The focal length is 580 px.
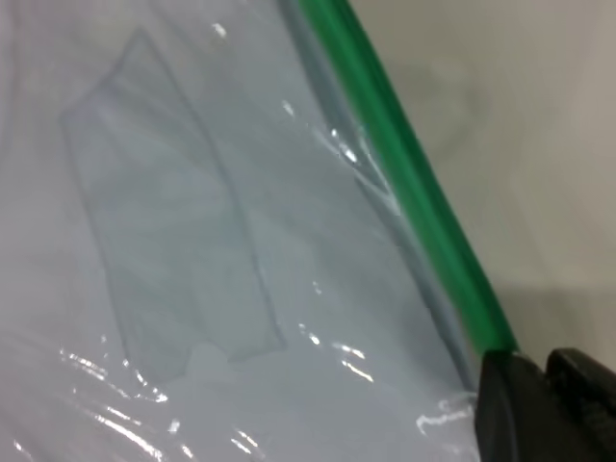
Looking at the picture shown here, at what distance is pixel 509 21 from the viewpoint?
0.559ft

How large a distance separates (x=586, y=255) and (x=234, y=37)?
0.120m

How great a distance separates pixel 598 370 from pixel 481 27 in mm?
104

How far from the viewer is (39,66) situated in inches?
7.61

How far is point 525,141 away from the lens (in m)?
0.164

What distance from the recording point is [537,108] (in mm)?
165

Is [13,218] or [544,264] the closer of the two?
[544,264]

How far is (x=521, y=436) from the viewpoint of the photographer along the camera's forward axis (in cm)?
9.1

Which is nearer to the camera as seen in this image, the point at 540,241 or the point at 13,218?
the point at 540,241

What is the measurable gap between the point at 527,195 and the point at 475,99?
1.23 inches

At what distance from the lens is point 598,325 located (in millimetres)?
154

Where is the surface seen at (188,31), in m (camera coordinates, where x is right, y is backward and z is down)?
(-0.036, -0.186, -0.065)

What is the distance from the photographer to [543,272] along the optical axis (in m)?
0.158

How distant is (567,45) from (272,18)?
8.6 cm

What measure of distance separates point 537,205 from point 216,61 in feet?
0.340

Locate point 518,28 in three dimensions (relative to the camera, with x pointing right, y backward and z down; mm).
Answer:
(62, -170, -60)

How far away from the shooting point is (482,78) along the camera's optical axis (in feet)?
0.555

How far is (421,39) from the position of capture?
6.85 inches

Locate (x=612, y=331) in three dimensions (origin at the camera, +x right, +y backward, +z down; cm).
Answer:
(8.0, -15.3, 2.5)

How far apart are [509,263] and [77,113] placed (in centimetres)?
14.0
